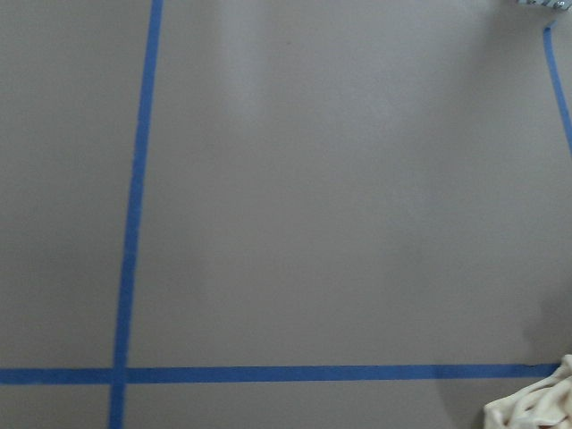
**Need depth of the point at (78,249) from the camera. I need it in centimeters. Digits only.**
31.2

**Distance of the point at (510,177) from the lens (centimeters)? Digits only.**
37.8

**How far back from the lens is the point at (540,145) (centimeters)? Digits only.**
39.5

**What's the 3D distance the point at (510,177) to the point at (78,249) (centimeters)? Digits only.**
37.2

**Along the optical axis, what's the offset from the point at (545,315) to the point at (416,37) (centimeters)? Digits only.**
8.5

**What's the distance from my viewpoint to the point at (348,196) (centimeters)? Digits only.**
35.4

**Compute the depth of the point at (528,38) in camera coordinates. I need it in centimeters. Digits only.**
44.0

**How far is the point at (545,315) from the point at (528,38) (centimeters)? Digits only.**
29.3

